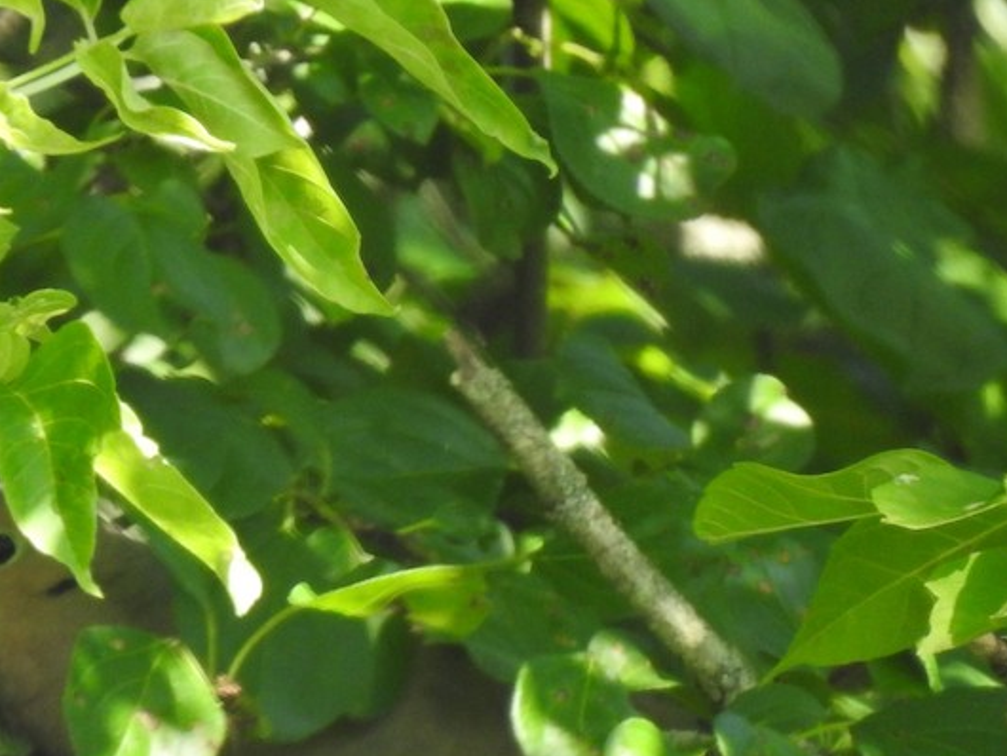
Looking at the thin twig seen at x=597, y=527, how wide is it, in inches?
0.4 inches.

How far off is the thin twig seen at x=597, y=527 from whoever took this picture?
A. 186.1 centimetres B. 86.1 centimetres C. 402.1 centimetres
B.

